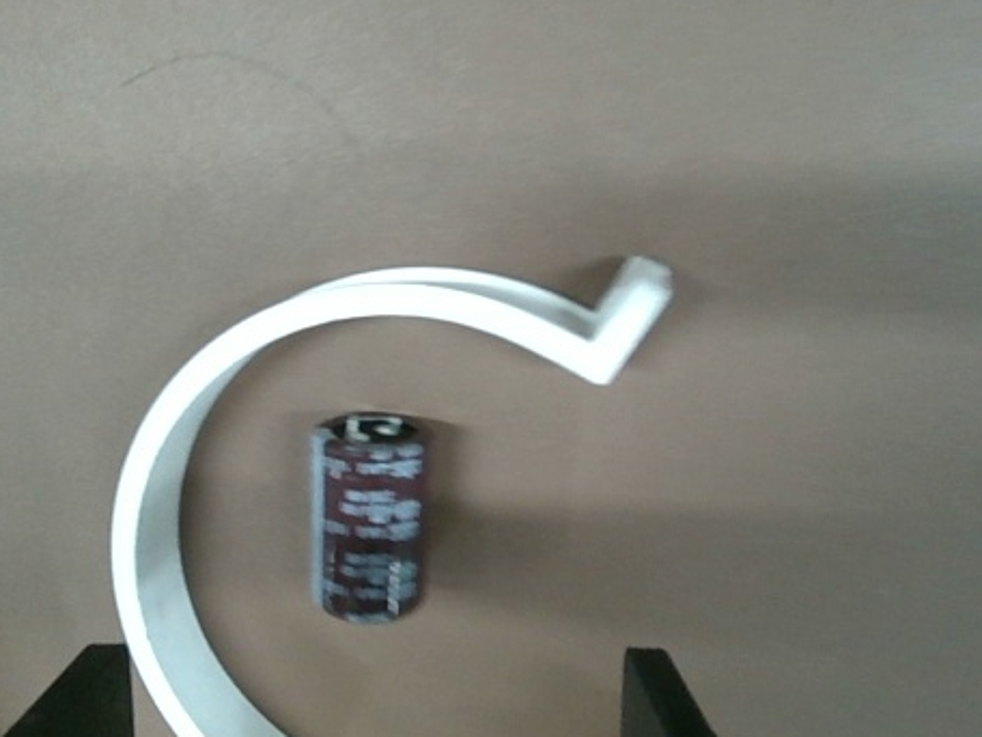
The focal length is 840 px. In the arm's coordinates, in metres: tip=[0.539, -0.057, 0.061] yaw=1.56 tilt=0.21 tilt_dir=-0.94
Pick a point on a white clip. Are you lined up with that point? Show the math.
White clip: at (173, 565)
Going straight down, the gripper lands at: (415, 594)
Offset right in the image ≈ -0.075 m
Offset up in the image ≈ -0.006 m, ignoring height (the point only appears above the landing spot because of the viewpoint)
Image right, in the arm's axes = (cos(yaw), sin(yaw)) = (cos(1.56), sin(1.56)) = (0.011, 1.000)
Image up, in the arm's axes = (-sin(yaw), cos(yaw)) = (-1.000, 0.011)
Move = offset right × image right + offset up × image up = -0.075 × (0.011, 1.000) + (-0.006) × (-1.000, 0.011) = (0.005, -0.075) m
Goal = tip + move = (0.539, -0.057) + (0.005, -0.075) = (0.544, -0.132) m
Distance to move = √(0.005² + (-0.075)²) = 0.075 m
Lined up (within 0.02 m)? 0.075 ≥ 0.02, so no
